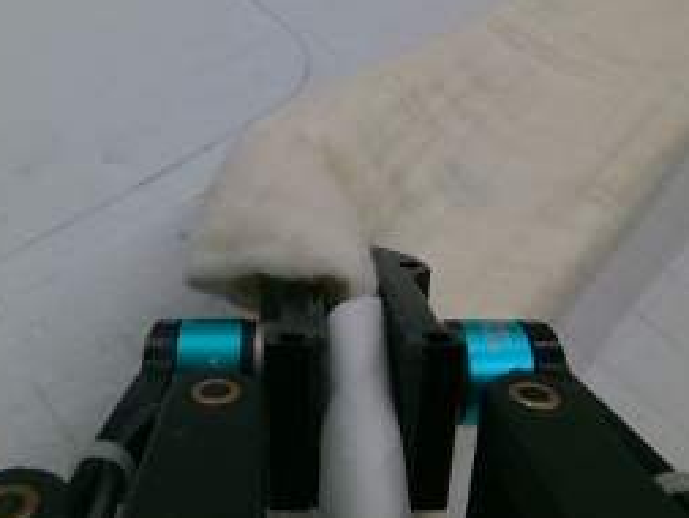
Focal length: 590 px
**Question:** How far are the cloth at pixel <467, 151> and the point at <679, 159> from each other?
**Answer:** 7.2 cm

